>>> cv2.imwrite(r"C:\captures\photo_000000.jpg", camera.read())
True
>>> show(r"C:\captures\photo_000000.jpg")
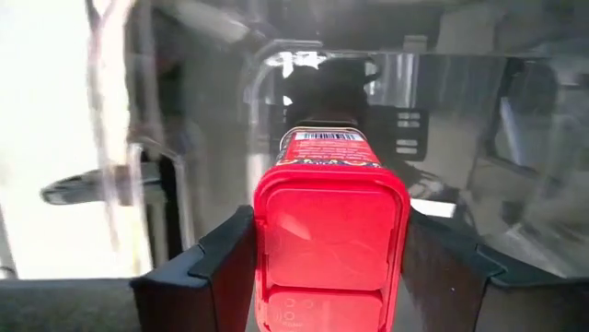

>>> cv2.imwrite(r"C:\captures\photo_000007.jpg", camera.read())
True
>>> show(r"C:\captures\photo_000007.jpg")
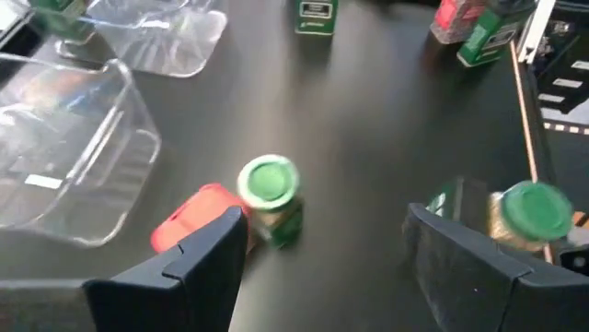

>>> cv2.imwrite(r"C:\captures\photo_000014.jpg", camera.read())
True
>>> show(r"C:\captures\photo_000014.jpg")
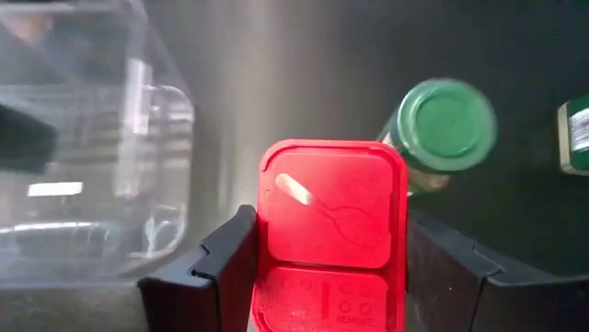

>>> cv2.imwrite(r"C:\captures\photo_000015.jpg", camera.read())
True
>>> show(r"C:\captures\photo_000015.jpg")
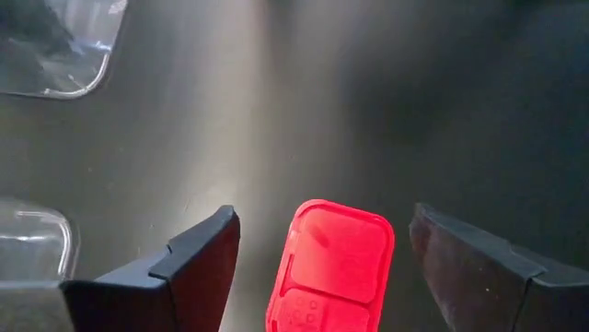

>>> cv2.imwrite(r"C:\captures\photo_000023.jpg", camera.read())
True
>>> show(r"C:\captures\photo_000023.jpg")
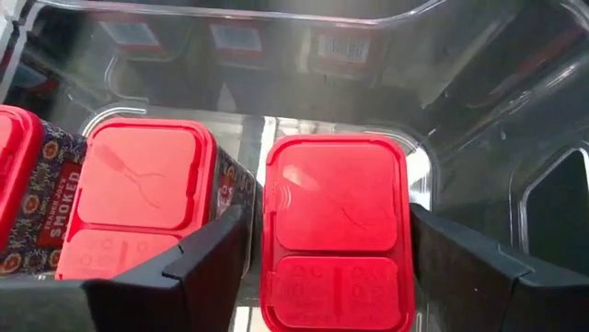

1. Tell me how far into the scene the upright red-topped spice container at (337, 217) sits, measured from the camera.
10 cm.
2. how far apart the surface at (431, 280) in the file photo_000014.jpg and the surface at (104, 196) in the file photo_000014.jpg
24 cm.
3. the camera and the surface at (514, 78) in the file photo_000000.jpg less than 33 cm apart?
Yep.
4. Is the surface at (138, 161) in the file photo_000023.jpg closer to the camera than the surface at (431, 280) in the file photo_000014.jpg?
Nope.
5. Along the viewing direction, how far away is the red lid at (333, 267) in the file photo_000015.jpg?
13 cm.
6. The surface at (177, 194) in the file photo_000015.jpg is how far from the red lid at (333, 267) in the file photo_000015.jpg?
14 cm.
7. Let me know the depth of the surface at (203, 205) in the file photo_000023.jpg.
10 cm.
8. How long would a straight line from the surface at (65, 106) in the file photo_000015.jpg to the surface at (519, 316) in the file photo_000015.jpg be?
29 cm.
